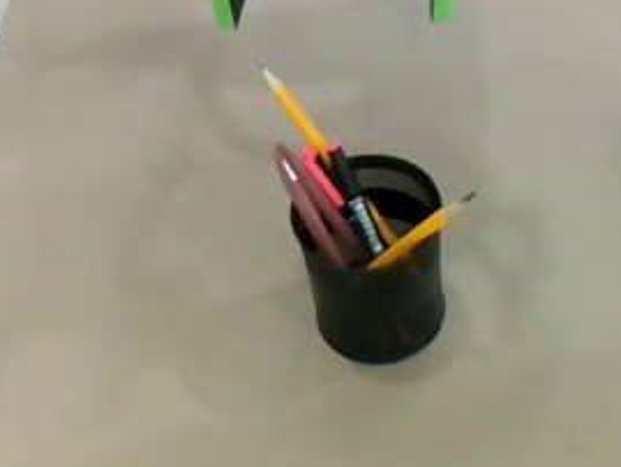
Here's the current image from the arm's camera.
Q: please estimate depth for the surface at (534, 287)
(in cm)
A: 52.4
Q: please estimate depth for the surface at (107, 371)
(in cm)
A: 53.3
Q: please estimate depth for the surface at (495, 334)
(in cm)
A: 50.7
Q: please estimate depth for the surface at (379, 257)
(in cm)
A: 43.6
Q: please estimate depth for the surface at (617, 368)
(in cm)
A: 47.8
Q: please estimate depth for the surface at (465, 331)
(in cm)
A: 51.2
